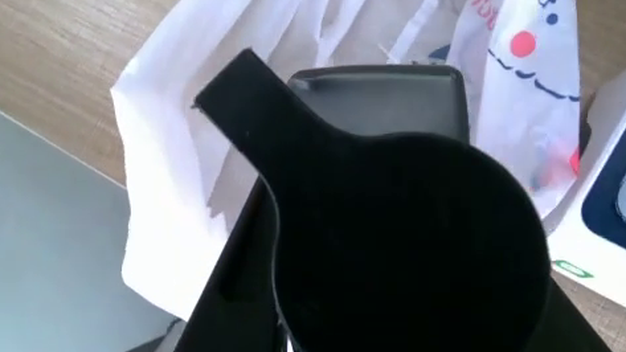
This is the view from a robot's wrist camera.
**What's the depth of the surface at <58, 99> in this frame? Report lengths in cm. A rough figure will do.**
30

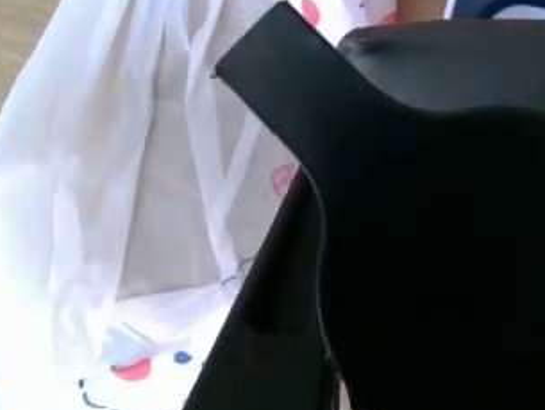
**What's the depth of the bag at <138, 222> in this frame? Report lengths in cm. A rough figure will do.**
33

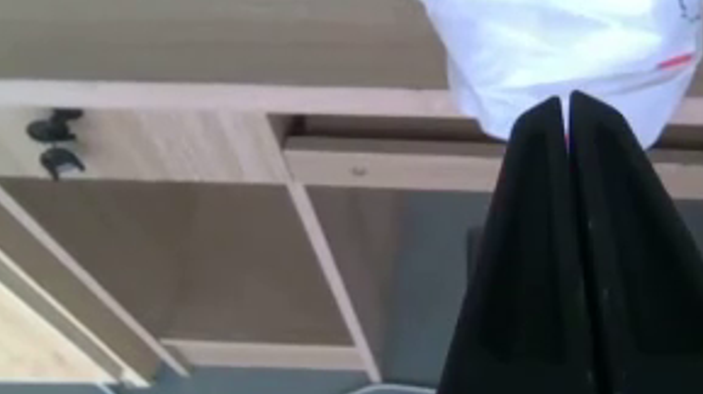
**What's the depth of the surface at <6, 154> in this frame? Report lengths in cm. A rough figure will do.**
65

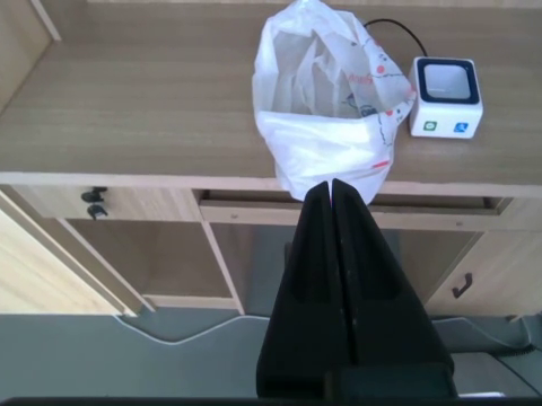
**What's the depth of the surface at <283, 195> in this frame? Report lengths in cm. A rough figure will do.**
60

